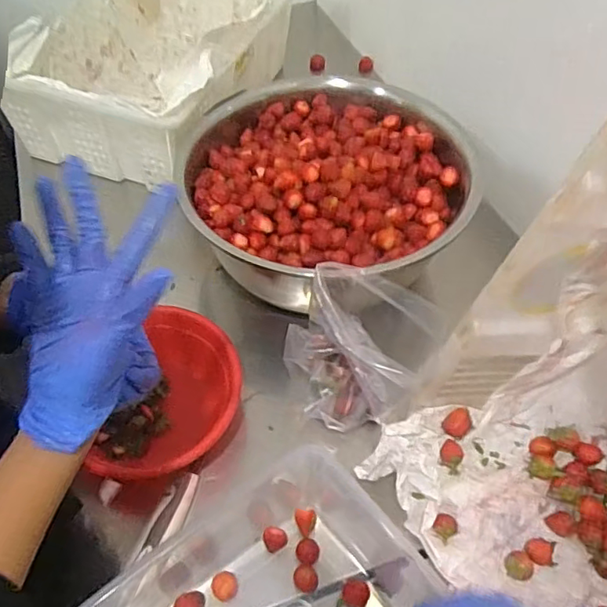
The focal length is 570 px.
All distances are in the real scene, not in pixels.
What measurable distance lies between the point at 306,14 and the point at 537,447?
1103 millimetres

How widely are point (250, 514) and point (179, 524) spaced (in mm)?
74

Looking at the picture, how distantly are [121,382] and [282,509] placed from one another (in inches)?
11.29

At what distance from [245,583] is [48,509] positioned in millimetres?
263

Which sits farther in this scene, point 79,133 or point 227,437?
point 79,133

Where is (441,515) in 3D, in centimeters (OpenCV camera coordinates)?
(13.1, 20.1, 55.9)

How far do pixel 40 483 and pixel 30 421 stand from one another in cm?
3.9

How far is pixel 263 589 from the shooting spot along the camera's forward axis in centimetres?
53.8

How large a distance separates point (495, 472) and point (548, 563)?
8.8 centimetres

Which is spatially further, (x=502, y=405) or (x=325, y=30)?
(x=325, y=30)

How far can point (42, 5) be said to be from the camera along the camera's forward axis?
0.923 m

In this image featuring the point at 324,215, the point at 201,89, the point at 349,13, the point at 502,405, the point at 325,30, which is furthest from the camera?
the point at 325,30

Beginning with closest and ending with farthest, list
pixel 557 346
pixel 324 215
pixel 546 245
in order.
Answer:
pixel 546 245 → pixel 557 346 → pixel 324 215

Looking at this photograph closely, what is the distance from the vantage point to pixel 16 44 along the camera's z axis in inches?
33.53

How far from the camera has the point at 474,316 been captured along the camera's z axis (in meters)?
0.515

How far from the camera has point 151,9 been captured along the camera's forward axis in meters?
1.125

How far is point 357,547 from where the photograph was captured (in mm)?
564

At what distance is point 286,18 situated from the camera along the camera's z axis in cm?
102.2

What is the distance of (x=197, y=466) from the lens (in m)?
0.613

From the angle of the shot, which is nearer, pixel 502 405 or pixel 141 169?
pixel 502 405

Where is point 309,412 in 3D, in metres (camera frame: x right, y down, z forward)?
(0.006, 0.120, 0.634)

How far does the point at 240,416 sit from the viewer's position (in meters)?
0.661

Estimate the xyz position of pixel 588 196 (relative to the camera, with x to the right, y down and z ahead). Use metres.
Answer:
(0.194, -0.074, 0.400)
